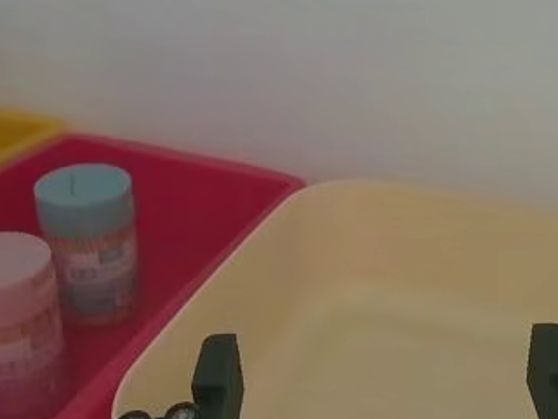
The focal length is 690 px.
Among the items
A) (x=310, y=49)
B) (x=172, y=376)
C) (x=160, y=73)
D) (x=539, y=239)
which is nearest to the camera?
(x=172, y=376)

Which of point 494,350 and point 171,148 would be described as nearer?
point 494,350

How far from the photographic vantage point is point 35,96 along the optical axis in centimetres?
54.0

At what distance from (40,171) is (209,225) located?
110 mm

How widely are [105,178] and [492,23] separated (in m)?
0.226

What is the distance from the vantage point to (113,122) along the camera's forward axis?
1.689 feet

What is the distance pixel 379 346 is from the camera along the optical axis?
377 mm

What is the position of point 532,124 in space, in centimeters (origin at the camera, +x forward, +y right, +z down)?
(37.5, 14.4, -4.8)

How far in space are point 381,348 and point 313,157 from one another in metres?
0.139

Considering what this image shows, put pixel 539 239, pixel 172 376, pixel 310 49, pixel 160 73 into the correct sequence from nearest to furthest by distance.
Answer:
pixel 172 376
pixel 539 239
pixel 310 49
pixel 160 73

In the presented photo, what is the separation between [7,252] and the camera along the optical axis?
317 mm

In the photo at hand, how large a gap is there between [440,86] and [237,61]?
13.6cm

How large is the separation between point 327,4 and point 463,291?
0.615 feet

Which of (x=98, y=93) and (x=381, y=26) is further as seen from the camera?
(x=98, y=93)

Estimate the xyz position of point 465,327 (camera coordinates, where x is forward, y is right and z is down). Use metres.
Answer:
(0.387, 0.108, 0.069)

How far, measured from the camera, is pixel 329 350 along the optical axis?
37.6 centimetres

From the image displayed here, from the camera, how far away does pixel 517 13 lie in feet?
1.167

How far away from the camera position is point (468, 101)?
388 millimetres

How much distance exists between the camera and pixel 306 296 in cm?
40.0

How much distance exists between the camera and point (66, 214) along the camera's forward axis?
1.178ft

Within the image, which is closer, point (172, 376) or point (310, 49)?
point (172, 376)

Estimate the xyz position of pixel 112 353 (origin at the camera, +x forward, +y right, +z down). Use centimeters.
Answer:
(37.2, -8.7, 7.6)

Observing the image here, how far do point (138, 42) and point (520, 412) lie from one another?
0.340m
